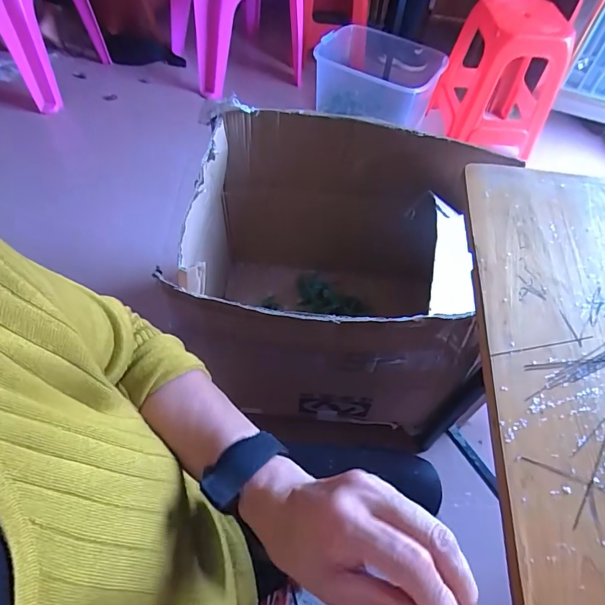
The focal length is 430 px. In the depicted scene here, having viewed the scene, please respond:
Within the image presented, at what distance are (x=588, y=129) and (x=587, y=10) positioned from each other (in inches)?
17.85

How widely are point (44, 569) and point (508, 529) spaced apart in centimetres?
28.4

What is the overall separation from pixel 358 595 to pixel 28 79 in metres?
2.07

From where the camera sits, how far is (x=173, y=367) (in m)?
0.34

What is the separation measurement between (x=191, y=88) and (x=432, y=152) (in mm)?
1433

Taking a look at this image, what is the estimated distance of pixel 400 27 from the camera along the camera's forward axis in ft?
7.60

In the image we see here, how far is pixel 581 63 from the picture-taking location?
167.6 centimetres

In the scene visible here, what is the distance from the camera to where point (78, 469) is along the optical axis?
22.7 cm

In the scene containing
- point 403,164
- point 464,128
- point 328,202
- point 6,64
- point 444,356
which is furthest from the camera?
point 6,64

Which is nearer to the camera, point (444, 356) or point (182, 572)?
point (182, 572)

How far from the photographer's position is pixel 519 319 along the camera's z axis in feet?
1.29

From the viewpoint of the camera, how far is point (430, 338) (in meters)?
0.68

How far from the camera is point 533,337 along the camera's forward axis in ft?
1.25

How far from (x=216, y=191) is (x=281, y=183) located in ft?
0.66

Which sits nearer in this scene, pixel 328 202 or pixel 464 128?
pixel 328 202

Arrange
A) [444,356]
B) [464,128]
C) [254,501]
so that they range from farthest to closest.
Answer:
1. [464,128]
2. [444,356]
3. [254,501]

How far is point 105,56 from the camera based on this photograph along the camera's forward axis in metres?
1.99

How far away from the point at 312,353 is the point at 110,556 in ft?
1.66

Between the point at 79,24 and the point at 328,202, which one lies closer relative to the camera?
the point at 328,202

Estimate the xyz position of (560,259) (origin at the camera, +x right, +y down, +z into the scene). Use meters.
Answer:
(0.264, -0.044, 0.436)

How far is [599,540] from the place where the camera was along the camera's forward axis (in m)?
0.29

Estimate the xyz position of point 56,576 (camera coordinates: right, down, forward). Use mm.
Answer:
(-115, 128, 200)

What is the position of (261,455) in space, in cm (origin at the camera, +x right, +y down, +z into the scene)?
(-2.8, 10.6, 29.5)
